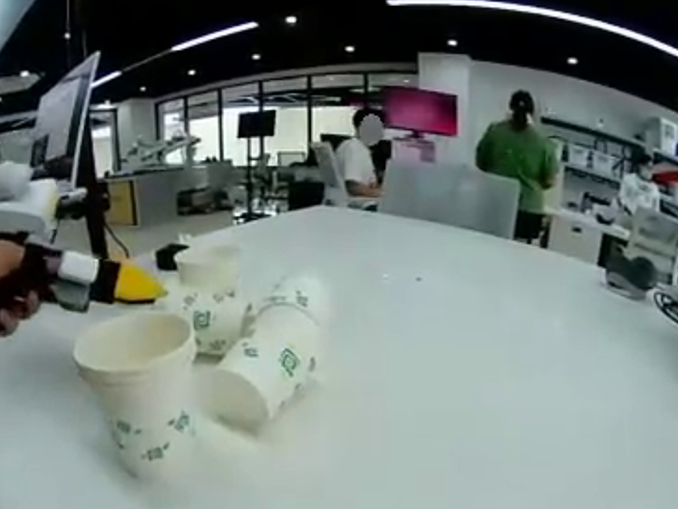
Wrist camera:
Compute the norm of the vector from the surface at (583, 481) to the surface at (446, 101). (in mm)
The distance is about 3568 mm.

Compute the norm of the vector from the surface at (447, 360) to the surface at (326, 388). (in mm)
The distance is about 117 mm.

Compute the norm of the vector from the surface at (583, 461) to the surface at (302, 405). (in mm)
The distance is about 222 mm.

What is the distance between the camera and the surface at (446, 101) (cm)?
It's roughly 331.2 cm from the lens.

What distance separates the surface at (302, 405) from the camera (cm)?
Roughly 26.5 cm from the viewpoint.

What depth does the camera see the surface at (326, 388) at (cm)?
The depth is 28.5 cm.

